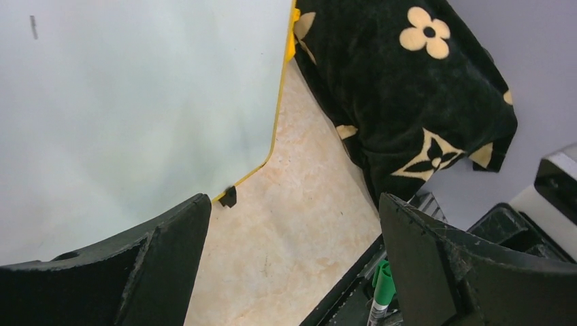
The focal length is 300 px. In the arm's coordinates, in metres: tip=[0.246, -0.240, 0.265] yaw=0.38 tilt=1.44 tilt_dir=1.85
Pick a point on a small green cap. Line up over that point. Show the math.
Small green cap: at (383, 284)
Going straight down, the gripper lands at: (161, 274)
Gap right in the image ≈ 0.071 m
Gap up in the image ≈ -0.034 m
Image right, in the arm's axes = (cos(yaw), sin(yaw)) = (cos(0.38), sin(0.38)) = (0.929, 0.371)
Image up, in the arm's axes = (-sin(yaw), cos(yaw)) = (-0.371, 0.929)
Move = gap right * image right + gap up * image up = 0.071 * (0.929, 0.371) + (-0.034) * (-0.371, 0.929) = (0.079, -0.005) m
Target = tip + move = (0.246, -0.240) + (0.079, -0.005) = (0.325, -0.245) m
Distance to move = sqrt(0.079^2 + (-0.005)^2) = 0.079 m
Lined up already (within 0.02 m)? 0.079 >= 0.02, so no
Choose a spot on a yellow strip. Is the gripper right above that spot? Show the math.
Yellow strip: at (289, 33)
Going straight down, the gripper lands at: (161, 274)
Gap right in the image ≈ 0.041 m
Gap up in the image ≈ 0.243 m
Image right, in the arm's axes = (cos(yaw), sin(yaw)) = (cos(0.38), sin(0.38)) = (0.929, 0.371)
Image up, in the arm's axes = (-sin(yaw), cos(yaw)) = (-0.371, 0.929)
Move = gap right * image right + gap up * image up = 0.041 * (0.929, 0.371) + 0.243 * (-0.371, 0.929) = (-0.052, 0.241) m
Target = tip + move = (0.246, -0.240) + (-0.052, 0.241) = (0.194, 0.001) m
Distance to move = sqrt((-0.052)^2 + 0.241^2) = 0.247 m
Lined up (within 0.02 m)? 0.247 >= 0.02, so no
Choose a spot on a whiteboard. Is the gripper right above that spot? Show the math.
Whiteboard: at (141, 79)
Going straight down, the gripper lands at: (161, 274)
Gap right in the image ≈ -0.082 m
Gap up in the image ≈ 0.099 m
Image right, in the arm's axes = (cos(yaw), sin(yaw)) = (cos(0.38), sin(0.38)) = (0.929, 0.371)
Image up, in the arm's axes = (-sin(yaw), cos(yaw)) = (-0.371, 0.929)
Move = gap right * image right + gap up * image up = -0.082 * (0.929, 0.371) + 0.099 * (-0.371, 0.929) = (-0.113, 0.062) m
Target = tip + move = (0.246, -0.240) + (-0.113, 0.062) = (0.133, -0.178) m
Distance to move = sqrt((-0.113)^2 + 0.062^2) = 0.129 m
Lined up (within 0.02 m)? 0.129 >= 0.02, so no
